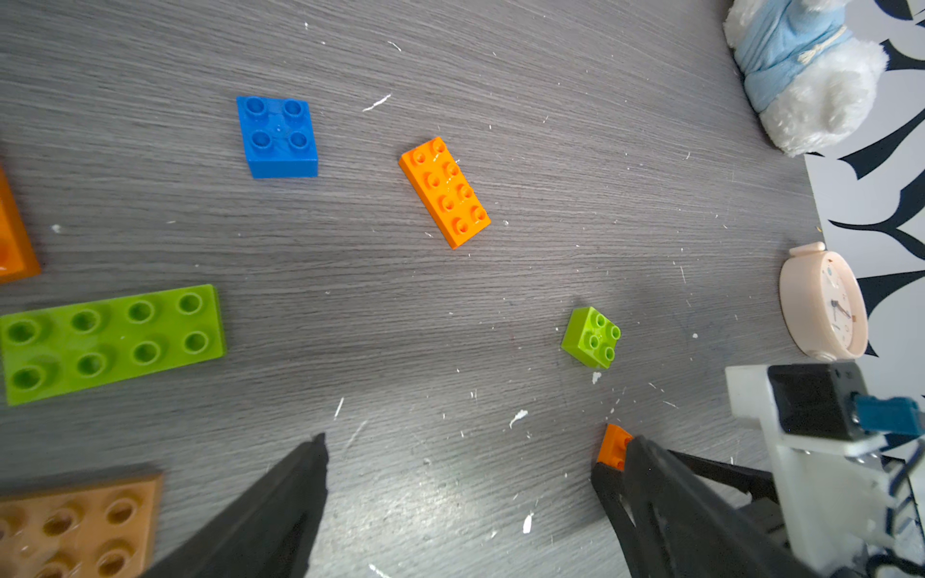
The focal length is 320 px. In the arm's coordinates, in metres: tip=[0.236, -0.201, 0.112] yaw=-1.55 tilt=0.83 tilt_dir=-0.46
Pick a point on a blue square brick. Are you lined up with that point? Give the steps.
Blue square brick: pixel (281, 151)
Where the gripper would land if lowered vertically: (391, 415)
Error right in the image: about -0.067 m
Error up in the image: about 0.122 m
Image right, in the arm's axes = (cos(yaw), sin(yaw)) = (cos(-1.55), sin(-1.55)) = (0.021, -1.000)
Image up, in the arm's axes = (-sin(yaw), cos(yaw)) = (1.000, 0.021)
Move = error right * image right + error up * image up = -0.067 * (0.021, -1.000) + 0.122 * (1.000, 0.021) = (0.121, 0.070) m
Goal = tip + move = (0.236, -0.201) + (0.121, 0.070) = (0.357, -0.131) m
Length of the move = sqrt(0.121^2 + 0.070^2) = 0.140 m
Lined up (within 0.02 m)? 0.140 >= 0.02, so no
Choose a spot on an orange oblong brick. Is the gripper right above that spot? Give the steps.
Orange oblong brick: pixel (612, 442)
Where the gripper would land if lowered vertically: (391, 415)
Error right in the image: about 0.160 m
Error up in the image: about -0.027 m
Image right, in the arm's axes = (cos(yaw), sin(yaw)) = (cos(-1.55), sin(-1.55)) = (0.021, -1.000)
Image up, in the arm's axes = (-sin(yaw), cos(yaw)) = (1.000, 0.021)
Move = error right * image right + error up * image up = 0.160 * (0.021, -1.000) + (-0.027) * (1.000, 0.021) = (-0.024, -0.161) m
Goal = tip + move = (0.236, -0.201) + (-0.024, -0.161) = (0.212, -0.362) m
Length of the move = sqrt((-0.024)^2 + (-0.161)^2) = 0.163 m
Lined up (within 0.02 m)? 0.163 >= 0.02, so no
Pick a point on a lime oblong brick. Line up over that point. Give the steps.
Lime oblong brick: pixel (123, 348)
Where the gripper would land if lowered vertically: (391, 415)
Error right in the image: about -0.112 m
Error up in the image: about 0.032 m
Image right, in the arm's axes = (cos(yaw), sin(yaw)) = (cos(-1.55), sin(-1.55)) = (0.021, -1.000)
Image up, in the arm's axes = (-sin(yaw), cos(yaw)) = (1.000, 0.021)
Move = error right * image right + error up * image up = -0.112 * (0.021, -1.000) + 0.032 * (1.000, 0.021) = (0.030, 0.113) m
Goal = tip + move = (0.236, -0.201) + (0.030, 0.113) = (0.266, -0.088) m
Length of the move = sqrt(0.030^2 + 0.113^2) = 0.117 m
Already lined up (within 0.02 m)? 0.117 >= 0.02, so no
